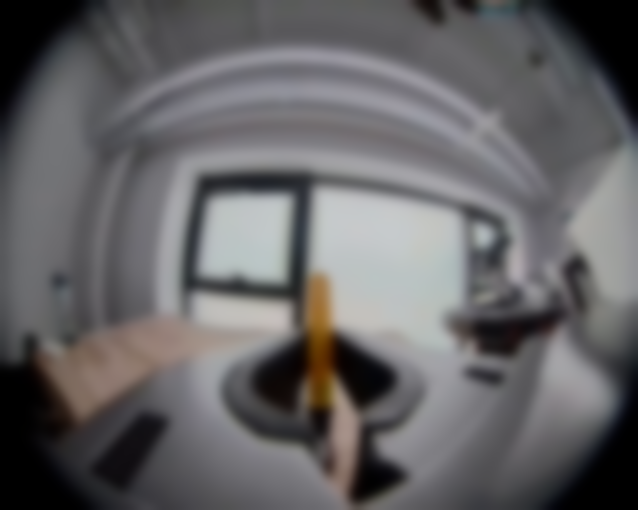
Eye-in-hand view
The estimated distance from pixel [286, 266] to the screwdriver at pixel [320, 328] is 102.2 cm.
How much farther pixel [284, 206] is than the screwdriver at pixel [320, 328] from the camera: 101.6 cm.
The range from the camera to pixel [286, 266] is 109.5 cm.
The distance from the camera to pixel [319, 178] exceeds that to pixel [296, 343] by 103.2 cm.
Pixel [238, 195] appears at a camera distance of 109.6 cm.
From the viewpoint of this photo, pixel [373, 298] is 110.8 cm away.
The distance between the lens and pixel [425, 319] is 111.2 cm.
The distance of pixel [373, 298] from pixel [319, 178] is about 103.5 cm.
